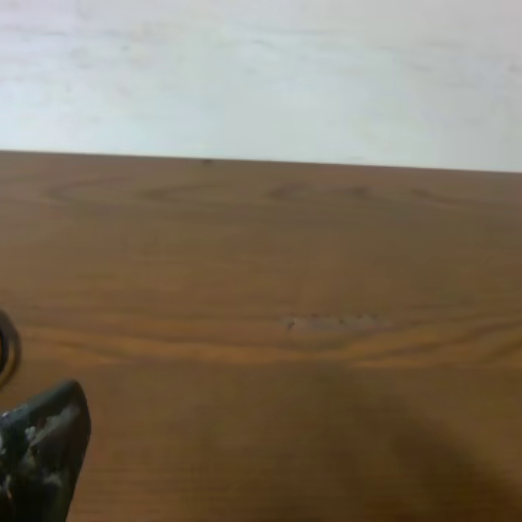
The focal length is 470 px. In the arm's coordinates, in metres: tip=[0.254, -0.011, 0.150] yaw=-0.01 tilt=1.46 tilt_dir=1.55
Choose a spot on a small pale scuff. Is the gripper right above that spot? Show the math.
Small pale scuff: at (332, 322)
Going straight down, the gripper lands: below the image
Offset right in the image ~ 0.019 m
Offset up in the image ~ 0.214 m
Image right, in the arm's axes = (cos(yaw), sin(yaw)) = (cos(-0.01), sin(-0.01)) = (1.000, -0.010)
Image up, in the arm's axes = (-sin(yaw), cos(yaw)) = (0.010, 1.000)
Move = offset right * image right + offset up * image up = 0.019 * (1.000, -0.010) + 0.214 * (0.010, 1.000) = (0.021, 0.214) m
New position = tip + move = (0.254, -0.011) + (0.021, 0.214) = (0.275, 0.203) m
Distance to move = sqrt(0.021**2 + 0.214**2) = 0.215 m
Lined up (within 0.02 m)? 0.215 >= 0.02, so no
